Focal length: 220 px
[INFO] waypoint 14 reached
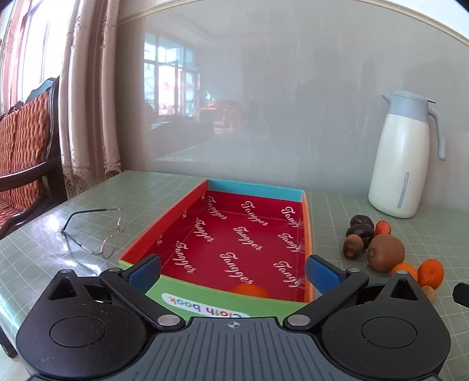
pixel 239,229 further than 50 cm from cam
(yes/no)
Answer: no
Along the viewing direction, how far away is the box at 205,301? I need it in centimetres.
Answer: 15.0
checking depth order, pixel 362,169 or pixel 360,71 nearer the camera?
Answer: pixel 360,71
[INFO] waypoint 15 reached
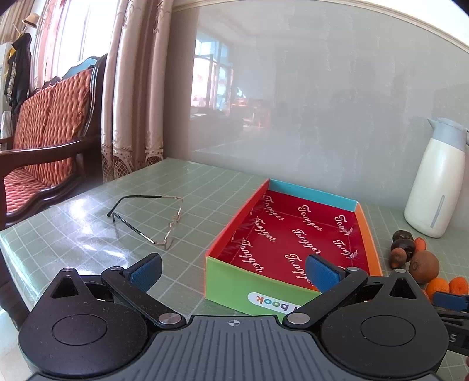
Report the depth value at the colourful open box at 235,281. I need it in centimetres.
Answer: 17.1
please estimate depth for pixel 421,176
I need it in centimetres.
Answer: 34.9
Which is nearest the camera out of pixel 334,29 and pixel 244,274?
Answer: pixel 244,274
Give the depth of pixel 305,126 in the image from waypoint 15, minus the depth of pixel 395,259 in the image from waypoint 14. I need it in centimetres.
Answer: 30.0
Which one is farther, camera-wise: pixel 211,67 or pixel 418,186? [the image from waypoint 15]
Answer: pixel 211,67
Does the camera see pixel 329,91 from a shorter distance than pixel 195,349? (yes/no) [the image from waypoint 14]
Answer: no
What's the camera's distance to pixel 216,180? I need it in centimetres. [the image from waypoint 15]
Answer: 49.7
